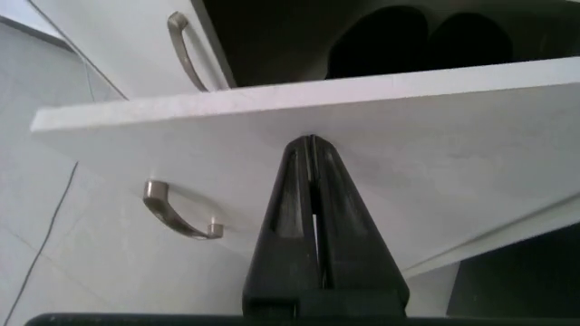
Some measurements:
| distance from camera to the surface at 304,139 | 140mm |
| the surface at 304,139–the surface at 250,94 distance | 32mm |
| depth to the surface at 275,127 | 140mm |
